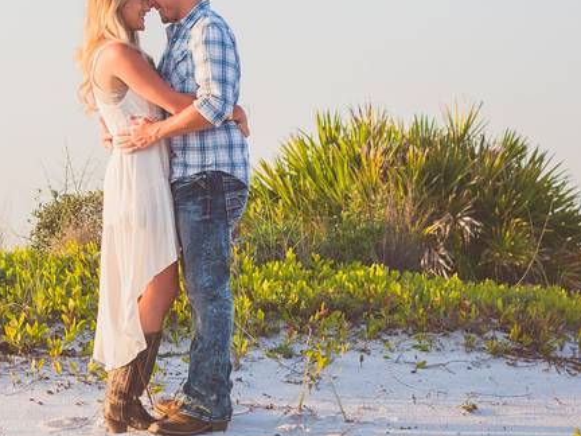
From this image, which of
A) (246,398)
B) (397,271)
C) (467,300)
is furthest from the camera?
(397,271)

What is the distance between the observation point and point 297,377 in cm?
795

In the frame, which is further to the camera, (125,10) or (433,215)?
(433,215)

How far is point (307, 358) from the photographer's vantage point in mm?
8095

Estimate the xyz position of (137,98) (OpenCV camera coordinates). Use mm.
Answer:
(-835, -651, 6339)

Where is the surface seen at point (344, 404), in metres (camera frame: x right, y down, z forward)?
(0.35, 1.19, 7.47)

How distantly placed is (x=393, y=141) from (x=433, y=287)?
492 centimetres

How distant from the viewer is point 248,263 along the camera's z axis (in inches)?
410

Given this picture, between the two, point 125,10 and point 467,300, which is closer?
point 125,10

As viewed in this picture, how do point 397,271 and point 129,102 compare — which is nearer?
point 129,102

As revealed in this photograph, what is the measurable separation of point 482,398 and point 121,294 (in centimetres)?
264

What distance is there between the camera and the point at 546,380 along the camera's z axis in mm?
8302

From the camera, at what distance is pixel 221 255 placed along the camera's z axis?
6.44 meters

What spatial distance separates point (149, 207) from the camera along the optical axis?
633 cm

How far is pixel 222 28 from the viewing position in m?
6.25

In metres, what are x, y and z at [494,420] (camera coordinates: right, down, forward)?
(1.27, 1.26, 7.29)

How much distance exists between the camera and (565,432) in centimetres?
706

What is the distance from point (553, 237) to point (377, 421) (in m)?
7.78

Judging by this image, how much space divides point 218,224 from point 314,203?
8096 millimetres

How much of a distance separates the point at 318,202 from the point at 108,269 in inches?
314

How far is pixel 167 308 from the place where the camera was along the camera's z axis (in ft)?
21.5

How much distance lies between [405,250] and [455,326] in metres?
3.55

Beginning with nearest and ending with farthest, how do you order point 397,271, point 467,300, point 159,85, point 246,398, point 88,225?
point 159,85 < point 246,398 < point 467,300 < point 397,271 < point 88,225
